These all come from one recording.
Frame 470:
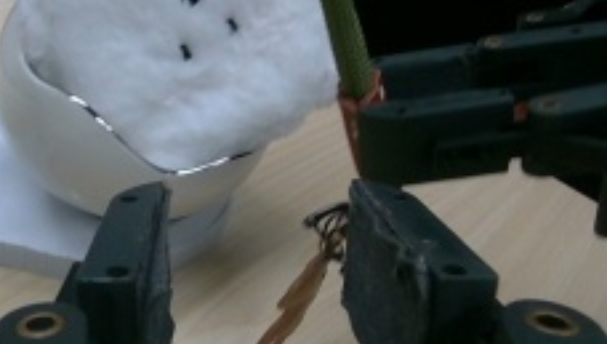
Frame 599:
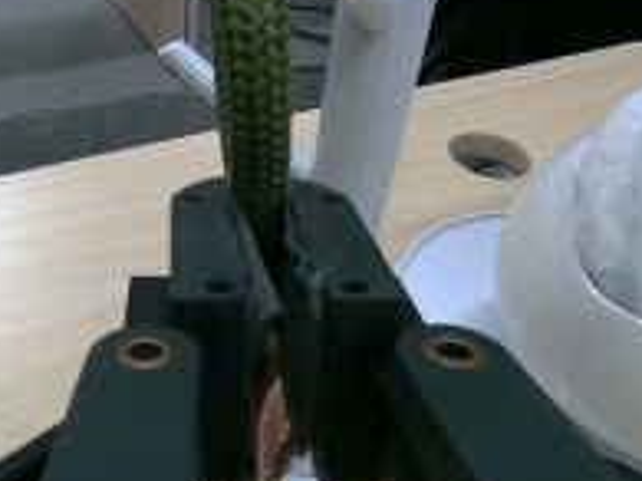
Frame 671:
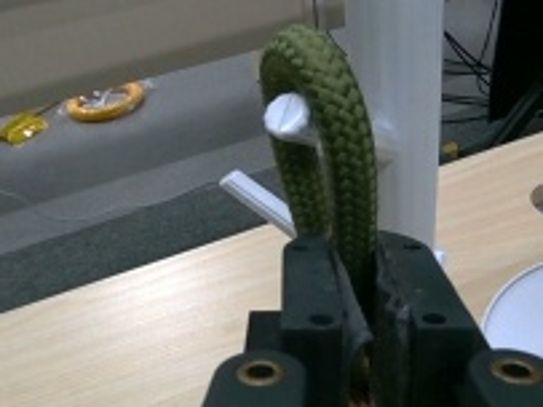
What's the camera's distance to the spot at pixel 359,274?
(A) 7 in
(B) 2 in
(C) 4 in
C
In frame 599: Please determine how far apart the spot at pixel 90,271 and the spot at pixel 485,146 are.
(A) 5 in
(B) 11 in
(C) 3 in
B
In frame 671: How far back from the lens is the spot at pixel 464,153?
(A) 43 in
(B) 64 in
B
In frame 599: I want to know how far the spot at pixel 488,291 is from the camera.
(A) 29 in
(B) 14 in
B
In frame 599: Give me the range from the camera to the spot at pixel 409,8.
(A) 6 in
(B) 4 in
A
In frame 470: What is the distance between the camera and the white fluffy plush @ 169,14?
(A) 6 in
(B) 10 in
B
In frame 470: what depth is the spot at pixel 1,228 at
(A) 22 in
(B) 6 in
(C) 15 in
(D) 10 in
D
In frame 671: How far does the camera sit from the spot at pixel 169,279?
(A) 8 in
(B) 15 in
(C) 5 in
B
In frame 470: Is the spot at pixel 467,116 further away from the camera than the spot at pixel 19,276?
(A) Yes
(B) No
B
